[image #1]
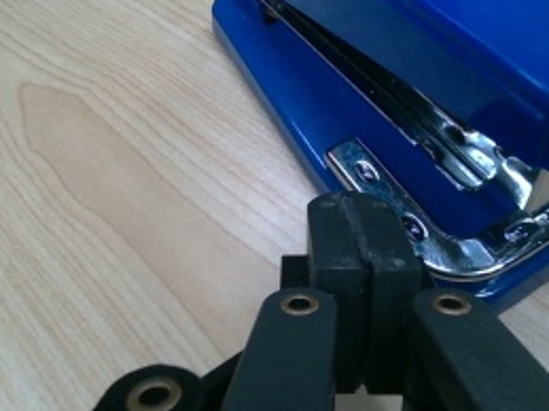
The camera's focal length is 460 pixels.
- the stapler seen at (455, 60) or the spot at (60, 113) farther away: spot at (60, 113)
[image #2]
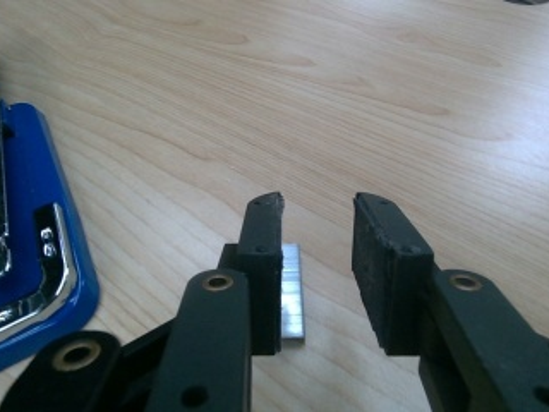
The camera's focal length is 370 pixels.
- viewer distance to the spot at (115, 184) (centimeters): 17.9
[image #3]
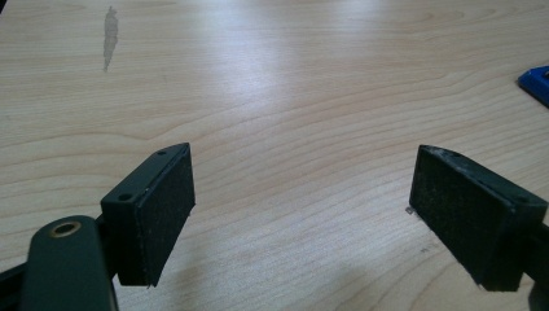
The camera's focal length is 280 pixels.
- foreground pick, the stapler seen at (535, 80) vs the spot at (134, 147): spot at (134, 147)
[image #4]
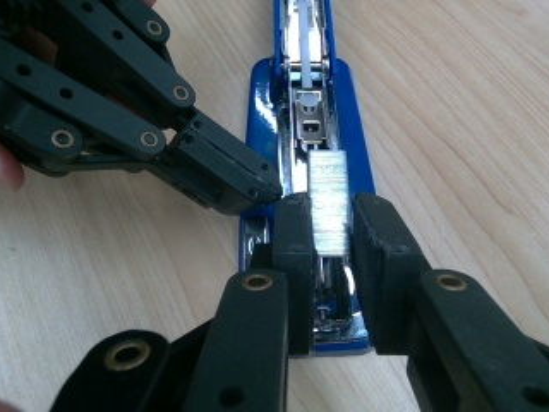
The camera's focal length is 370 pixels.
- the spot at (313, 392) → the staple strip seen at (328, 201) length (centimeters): 7.8
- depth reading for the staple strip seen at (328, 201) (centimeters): 9.6
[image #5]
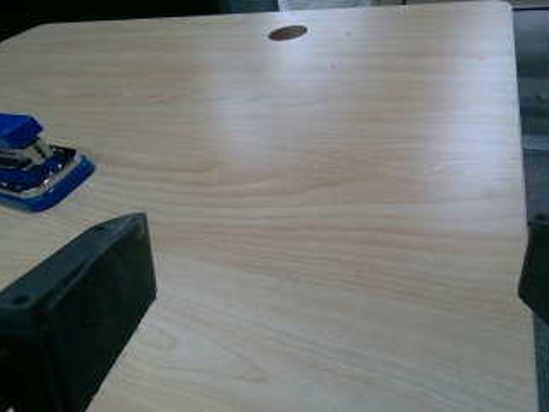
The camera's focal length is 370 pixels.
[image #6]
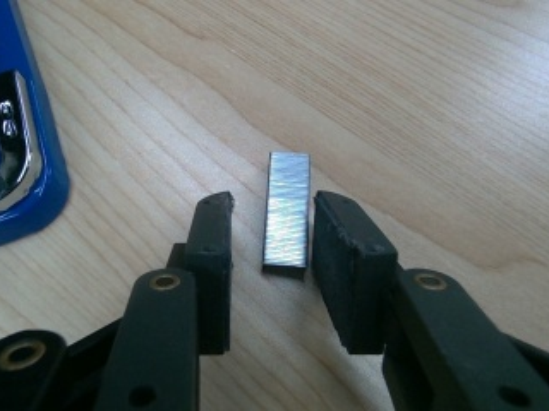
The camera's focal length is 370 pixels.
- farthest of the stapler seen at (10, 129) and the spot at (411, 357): stapler seen at (10, 129)
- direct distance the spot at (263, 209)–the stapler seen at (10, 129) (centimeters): 8.0
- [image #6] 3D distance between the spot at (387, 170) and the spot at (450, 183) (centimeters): 2.0
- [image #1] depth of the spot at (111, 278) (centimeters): 12.2
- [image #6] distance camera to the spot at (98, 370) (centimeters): 6.0
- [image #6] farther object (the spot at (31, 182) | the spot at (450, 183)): spot at (450, 183)
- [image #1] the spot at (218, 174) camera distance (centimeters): 13.4
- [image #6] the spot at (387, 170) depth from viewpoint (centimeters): 12.6
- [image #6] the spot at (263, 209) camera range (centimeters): 11.8
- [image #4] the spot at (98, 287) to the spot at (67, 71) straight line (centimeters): 8.0
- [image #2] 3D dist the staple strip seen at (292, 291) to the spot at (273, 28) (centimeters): 19.2
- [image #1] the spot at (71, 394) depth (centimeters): 10.7
